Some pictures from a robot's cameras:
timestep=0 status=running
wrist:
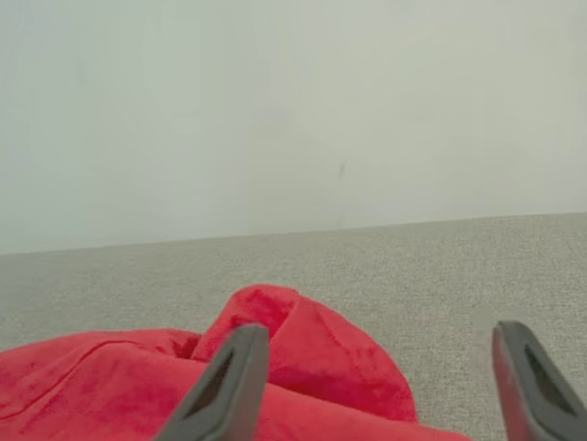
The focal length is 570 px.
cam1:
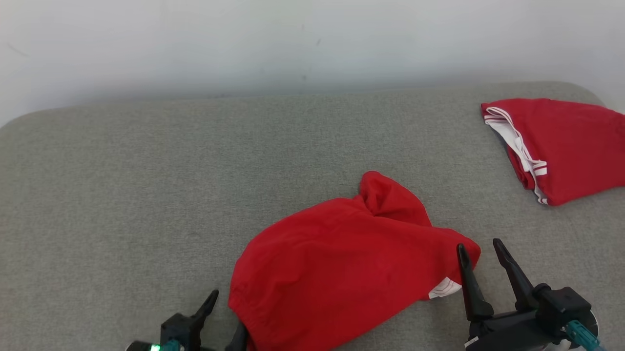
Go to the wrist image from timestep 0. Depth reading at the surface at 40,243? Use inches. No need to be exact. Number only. 31
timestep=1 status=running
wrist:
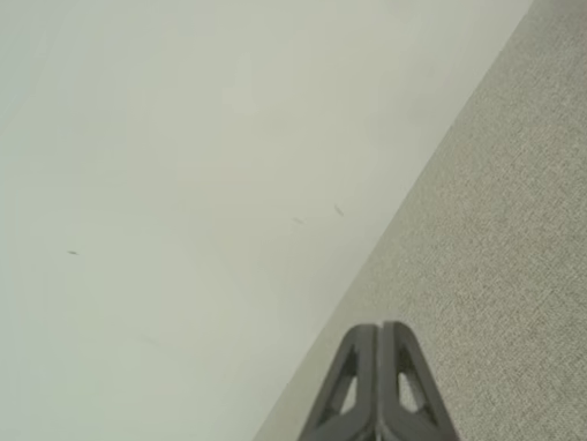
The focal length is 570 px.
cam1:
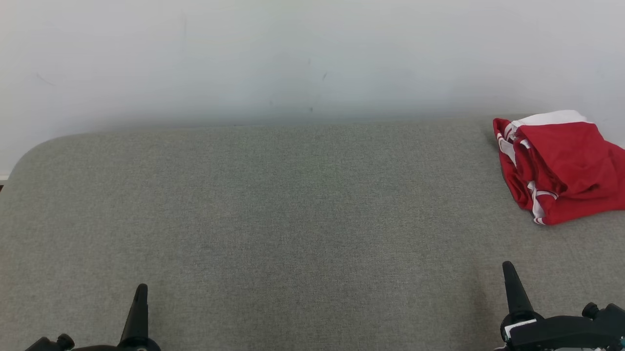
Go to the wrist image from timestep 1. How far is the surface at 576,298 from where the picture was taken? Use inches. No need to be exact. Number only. 9
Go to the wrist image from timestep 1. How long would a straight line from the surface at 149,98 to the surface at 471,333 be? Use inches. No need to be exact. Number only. 17
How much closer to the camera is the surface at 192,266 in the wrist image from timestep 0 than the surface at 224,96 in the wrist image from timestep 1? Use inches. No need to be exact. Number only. 6
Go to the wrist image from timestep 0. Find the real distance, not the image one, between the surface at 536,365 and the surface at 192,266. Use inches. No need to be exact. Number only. 15
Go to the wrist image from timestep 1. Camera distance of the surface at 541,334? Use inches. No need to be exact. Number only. 9
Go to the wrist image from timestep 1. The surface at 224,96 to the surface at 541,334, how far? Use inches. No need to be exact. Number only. 18
